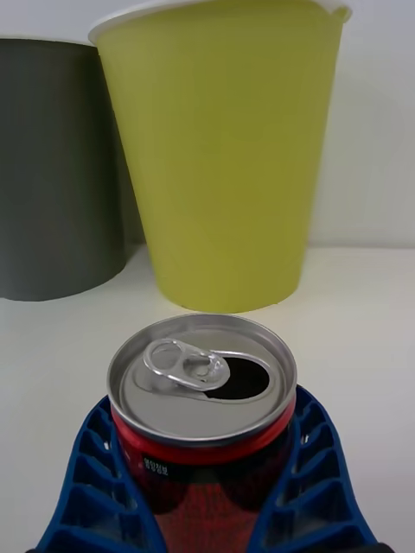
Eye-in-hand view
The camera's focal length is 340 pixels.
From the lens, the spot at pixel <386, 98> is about thirty-six centimetres away.
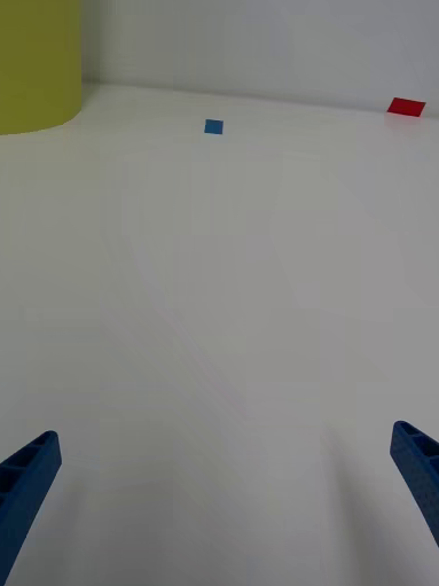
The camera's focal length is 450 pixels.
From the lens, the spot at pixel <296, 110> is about fifty-five centimetres away.
